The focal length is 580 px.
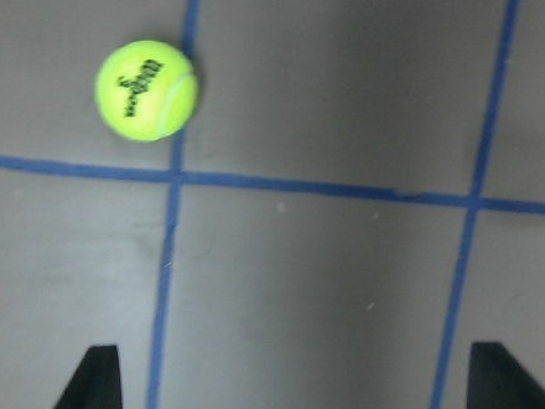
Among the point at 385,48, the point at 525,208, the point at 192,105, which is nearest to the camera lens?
the point at 192,105

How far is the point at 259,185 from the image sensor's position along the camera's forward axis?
0.453 meters

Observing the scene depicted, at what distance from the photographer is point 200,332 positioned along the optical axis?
1.537 feet

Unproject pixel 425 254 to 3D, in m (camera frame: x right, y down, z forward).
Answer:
(0.124, 0.041, 0.474)

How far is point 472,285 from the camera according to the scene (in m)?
0.482

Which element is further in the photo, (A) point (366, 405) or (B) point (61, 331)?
(A) point (366, 405)

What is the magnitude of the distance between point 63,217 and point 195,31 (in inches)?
6.84

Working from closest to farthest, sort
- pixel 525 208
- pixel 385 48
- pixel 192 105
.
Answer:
pixel 192 105 → pixel 385 48 → pixel 525 208

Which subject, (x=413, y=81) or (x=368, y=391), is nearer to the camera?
(x=413, y=81)

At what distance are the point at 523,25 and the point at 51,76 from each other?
0.358 metres

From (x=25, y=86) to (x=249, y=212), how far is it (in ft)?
0.633

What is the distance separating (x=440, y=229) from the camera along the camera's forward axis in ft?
1.546

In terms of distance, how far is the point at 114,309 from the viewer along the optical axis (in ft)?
1.506

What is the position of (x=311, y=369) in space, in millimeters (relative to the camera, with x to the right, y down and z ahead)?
(32, 138, 482)

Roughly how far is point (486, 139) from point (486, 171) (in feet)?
0.083

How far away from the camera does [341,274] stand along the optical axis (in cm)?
47.0

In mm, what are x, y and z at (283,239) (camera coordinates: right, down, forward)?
(8, 28, 462)

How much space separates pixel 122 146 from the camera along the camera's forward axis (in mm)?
439

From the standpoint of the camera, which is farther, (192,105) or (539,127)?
(539,127)

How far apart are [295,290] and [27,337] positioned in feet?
0.717

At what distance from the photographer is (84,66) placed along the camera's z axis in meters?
0.428

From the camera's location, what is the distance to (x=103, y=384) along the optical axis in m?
0.126

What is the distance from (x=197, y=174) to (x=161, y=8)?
12.5 centimetres
